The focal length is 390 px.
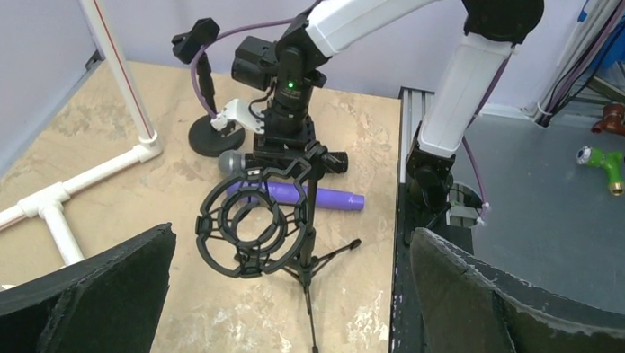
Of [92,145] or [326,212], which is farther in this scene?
[92,145]

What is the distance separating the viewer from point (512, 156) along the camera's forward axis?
0.758 metres

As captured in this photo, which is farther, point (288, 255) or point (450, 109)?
point (450, 109)

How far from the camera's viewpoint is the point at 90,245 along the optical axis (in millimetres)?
613

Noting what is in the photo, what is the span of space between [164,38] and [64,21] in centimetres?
20.1

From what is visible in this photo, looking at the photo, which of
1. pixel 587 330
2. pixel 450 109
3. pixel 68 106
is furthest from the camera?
pixel 68 106

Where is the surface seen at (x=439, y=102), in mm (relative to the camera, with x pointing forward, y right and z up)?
(503, 166, 96)

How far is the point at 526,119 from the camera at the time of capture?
2.711 ft

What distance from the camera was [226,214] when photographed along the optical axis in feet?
1.052

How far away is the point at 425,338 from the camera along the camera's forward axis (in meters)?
0.542

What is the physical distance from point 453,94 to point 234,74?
1.024 ft

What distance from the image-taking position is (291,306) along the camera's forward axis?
0.566 metres

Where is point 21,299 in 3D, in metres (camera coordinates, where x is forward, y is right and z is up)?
(0.078, -0.059, -0.025)

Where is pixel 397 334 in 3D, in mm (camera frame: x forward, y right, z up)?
(545, 120, -223)

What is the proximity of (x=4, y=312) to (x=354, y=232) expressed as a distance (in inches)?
23.52

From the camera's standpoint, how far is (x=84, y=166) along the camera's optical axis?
0.711 m

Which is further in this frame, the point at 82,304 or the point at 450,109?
the point at 450,109

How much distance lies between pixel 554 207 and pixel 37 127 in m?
1.002

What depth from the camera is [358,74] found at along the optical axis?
86.7cm

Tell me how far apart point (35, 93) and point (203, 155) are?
374 millimetres

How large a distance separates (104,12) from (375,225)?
20.10 inches

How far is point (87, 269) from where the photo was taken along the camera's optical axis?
97 mm

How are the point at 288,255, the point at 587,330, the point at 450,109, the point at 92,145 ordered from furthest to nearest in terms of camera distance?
the point at 92,145 > the point at 450,109 > the point at 288,255 > the point at 587,330
